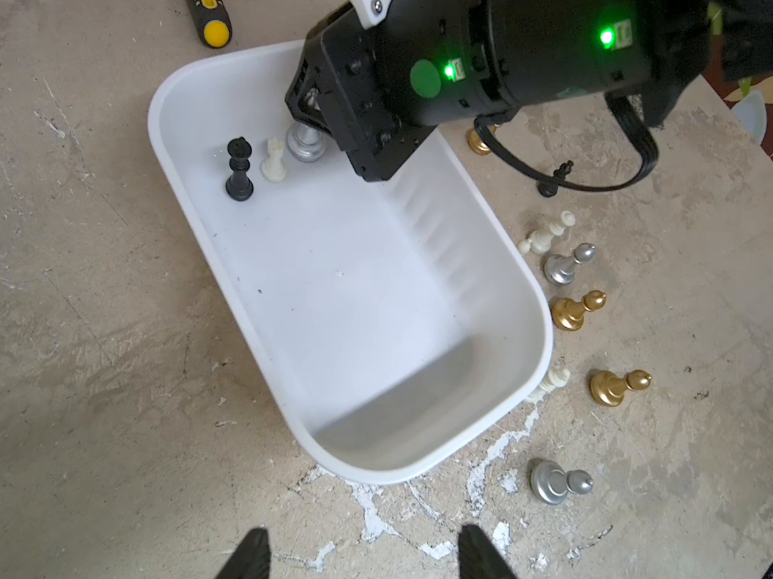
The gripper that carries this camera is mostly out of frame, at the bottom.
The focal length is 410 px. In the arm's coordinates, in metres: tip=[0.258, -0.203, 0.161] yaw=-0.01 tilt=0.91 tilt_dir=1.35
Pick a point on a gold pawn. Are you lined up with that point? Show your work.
Gold pawn: at (608, 386)
Where the gripper would land if lowered vertically: (300, 526)
Offset right in the picture ≈ 0.214 m
Offset up in the picture ≈ 0.083 m
Picture right, in the arm's axes = (cos(yaw), sin(yaw)) = (cos(-0.01), sin(-0.01)) = (1.000, -0.010)
Picture up, in the arm's axes = (-sin(yaw), cos(yaw)) = (0.010, 1.000)
Move = offset right × picture right + offset up × picture up = 0.214 × (1.000, -0.010) + 0.083 × (0.010, 1.000) = (0.215, 0.081) m
Goal = tip + move = (0.258, -0.203) + (0.215, 0.081) = (0.473, -0.122) m
Length of the move = √(0.215² + 0.081²) = 0.230 m
Lined up (within 0.02 m)? 0.230 ≥ 0.02, so no
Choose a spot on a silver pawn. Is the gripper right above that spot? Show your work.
Silver pawn: at (559, 266)
Where the gripper would land if lowered vertically: (300, 526)
Offset right in the picture ≈ 0.190 m
Offset up in the picture ≈ 0.172 m
Picture right, in the arm's axes = (cos(yaw), sin(yaw)) = (cos(-0.01), sin(-0.01)) = (1.000, -0.010)
Picture up, in the arm's axes = (-sin(yaw), cos(yaw)) = (0.010, 1.000)
Move = offset right × picture right + offset up × picture up = 0.190 × (1.000, -0.010) + 0.172 × (0.010, 1.000) = (0.192, 0.170) m
Goal = tip + move = (0.258, -0.203) + (0.192, 0.170) = (0.450, -0.033) m
Length of the move = √(0.192² + 0.170²) = 0.256 m
Lined up (within 0.02 m)? 0.256 ≥ 0.02, so no
